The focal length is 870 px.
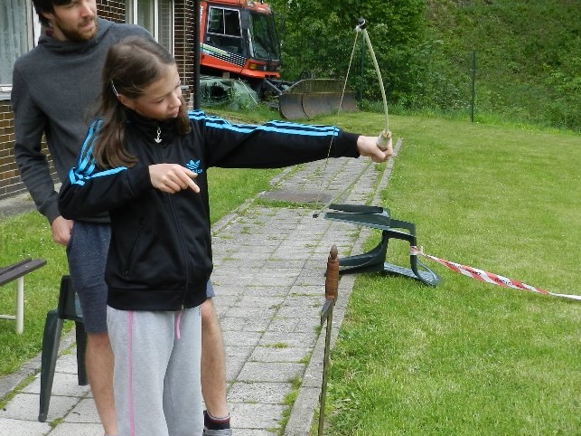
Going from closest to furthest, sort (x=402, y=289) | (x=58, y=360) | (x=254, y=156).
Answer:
(x=254, y=156) → (x=58, y=360) → (x=402, y=289)

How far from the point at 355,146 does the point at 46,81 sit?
1.32m

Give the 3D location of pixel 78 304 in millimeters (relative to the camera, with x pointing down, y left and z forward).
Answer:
(377, 927, 3841)

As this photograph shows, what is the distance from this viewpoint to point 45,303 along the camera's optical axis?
19.6 feet

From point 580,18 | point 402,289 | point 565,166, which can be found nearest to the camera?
point 402,289

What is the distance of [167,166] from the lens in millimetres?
2582

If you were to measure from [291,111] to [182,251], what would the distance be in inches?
715

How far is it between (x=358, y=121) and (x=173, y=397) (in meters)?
18.0

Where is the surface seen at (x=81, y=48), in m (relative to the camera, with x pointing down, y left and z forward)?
(-0.67, 0.82, 3.45)

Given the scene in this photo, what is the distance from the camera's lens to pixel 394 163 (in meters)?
14.9

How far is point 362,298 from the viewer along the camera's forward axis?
21.3ft

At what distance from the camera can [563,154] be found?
17781mm

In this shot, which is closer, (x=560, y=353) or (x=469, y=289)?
(x=560, y=353)

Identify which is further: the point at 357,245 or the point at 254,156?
the point at 357,245

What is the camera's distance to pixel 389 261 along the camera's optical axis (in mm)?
7711

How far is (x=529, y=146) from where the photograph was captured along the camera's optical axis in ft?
62.0

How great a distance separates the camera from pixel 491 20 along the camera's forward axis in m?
45.1

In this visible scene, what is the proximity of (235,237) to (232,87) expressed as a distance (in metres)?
14.6

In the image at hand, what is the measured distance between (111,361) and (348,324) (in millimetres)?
2544

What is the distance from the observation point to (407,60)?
25871 millimetres

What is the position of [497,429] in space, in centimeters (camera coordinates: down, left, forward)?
(101, -99, 418)

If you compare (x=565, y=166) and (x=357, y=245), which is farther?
(x=565, y=166)

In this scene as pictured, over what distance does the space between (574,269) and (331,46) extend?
18.9 metres
